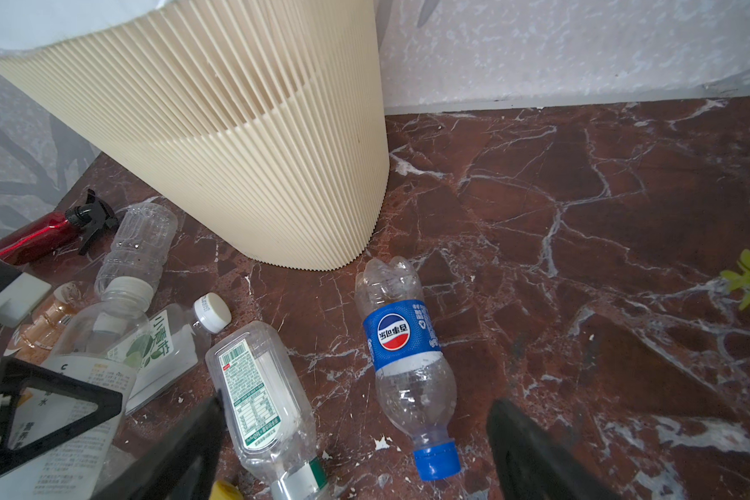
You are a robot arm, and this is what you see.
### Would shifting the gripper to the right, as the camera sees it, shrink its sideways misalignment with the square-shouldered bottle near 259,396?
no

### To get closer to the flatter bottle near 166,347, which way should the gripper slide sideways in the camera's view, right or left?
left

### If you had to point to where the flatter bottle near 166,347 isn't, would you point right or left of centre?
right

